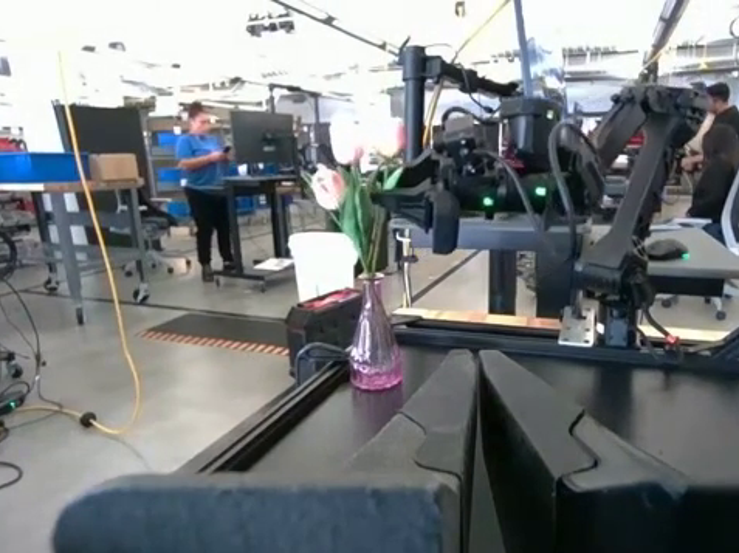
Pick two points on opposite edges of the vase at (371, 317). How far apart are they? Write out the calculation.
True span ≈ 14.3 cm
Opposite edges: (368, 276), (377, 389)
Span in pixels = √((377 − 368)² + (389 − 276)²) = 113 px
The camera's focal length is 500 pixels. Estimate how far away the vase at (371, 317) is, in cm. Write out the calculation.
Depth = focal length × true span / span in pixels = 500 × 14.3 / 113 = 63.3 cm
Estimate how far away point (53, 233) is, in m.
3.657
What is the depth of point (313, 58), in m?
5.056
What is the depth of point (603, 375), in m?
0.673
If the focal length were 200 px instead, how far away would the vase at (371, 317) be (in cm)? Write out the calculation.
Depth = focal length × true span / span in pixels = 200 × 14.3 / 113 = 25.3 cm
